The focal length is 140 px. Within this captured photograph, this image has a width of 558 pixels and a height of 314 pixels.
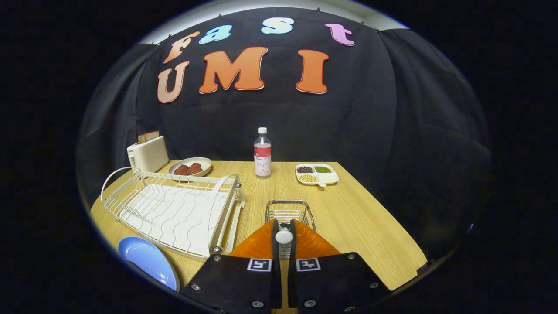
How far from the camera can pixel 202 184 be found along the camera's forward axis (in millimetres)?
411

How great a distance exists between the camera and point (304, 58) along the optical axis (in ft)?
1.693

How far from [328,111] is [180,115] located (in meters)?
0.799

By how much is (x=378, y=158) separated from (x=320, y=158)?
0.346 meters

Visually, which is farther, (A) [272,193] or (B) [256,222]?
(A) [272,193]

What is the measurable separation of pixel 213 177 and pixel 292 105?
49.8 centimetres

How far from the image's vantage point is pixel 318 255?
0.074 m

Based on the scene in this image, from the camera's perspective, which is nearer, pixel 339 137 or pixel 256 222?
pixel 256 222

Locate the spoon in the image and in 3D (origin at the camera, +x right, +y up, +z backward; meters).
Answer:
[284, 236], at (0.002, -0.067, -0.101)

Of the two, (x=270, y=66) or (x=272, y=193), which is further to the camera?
(x=270, y=66)

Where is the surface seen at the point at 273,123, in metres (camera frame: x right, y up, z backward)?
(-0.041, 0.214, -0.656)

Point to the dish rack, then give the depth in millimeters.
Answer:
(174, 209), 268 millimeters

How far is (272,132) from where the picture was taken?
0.673 m

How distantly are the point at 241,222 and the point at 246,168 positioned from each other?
32.9 cm

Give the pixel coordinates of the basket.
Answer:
(287, 210)

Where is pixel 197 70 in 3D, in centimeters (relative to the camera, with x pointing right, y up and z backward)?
(-46.0, 57.3, -50.5)

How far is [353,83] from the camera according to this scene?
574 millimetres

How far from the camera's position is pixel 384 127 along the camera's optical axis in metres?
0.612

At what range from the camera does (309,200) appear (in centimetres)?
37.1

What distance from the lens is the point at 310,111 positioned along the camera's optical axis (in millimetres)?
639
